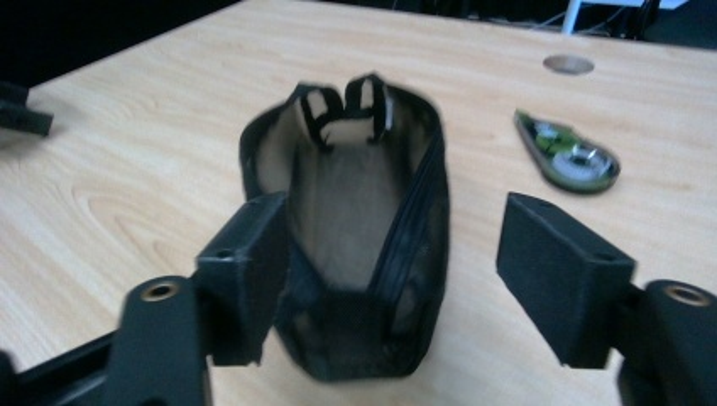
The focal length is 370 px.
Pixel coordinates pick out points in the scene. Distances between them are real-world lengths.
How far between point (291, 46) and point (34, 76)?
0.368 metres

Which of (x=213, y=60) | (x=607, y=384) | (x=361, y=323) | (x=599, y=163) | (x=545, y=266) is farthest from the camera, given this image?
(x=213, y=60)

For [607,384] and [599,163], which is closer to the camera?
[607,384]

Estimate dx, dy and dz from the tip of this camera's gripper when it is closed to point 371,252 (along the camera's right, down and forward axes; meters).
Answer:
(-0.001, 0.024, 0.112)

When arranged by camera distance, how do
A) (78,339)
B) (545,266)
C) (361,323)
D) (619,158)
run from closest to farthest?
(545,266) → (361,323) → (78,339) → (619,158)

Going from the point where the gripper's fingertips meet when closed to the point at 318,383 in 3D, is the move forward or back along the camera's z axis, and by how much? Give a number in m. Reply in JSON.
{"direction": "forward", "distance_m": 0.063}

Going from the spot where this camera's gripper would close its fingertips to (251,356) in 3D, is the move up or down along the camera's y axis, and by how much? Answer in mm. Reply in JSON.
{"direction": "down", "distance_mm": 23}

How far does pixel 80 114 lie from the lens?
1.308 ft

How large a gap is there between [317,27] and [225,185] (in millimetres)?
346

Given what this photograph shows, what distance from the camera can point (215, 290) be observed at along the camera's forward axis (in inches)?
2.69

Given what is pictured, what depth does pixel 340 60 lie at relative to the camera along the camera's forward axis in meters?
0.444

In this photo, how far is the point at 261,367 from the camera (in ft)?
0.602

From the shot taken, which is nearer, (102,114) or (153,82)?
(102,114)

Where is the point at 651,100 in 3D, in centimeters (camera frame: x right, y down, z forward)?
(26.5, -9.2, 32.9)

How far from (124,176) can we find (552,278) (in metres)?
0.335

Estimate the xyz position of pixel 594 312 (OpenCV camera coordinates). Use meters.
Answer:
(0.045, 0.021, 0.069)

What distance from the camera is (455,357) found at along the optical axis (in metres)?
0.181

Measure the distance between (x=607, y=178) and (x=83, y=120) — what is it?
19.02 inches

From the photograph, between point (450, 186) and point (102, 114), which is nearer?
point (450, 186)

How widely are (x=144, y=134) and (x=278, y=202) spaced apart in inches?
13.02

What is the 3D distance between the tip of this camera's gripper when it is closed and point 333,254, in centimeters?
11.7

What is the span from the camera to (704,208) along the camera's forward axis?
0.770 feet

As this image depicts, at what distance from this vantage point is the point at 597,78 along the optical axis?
36.6 centimetres

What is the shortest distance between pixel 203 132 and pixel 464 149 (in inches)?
9.45

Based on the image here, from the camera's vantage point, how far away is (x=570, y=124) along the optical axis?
0.313 m

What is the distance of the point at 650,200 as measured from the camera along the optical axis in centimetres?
24.4

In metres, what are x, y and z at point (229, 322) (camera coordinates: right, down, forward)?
(-0.024, 0.023, 0.070)
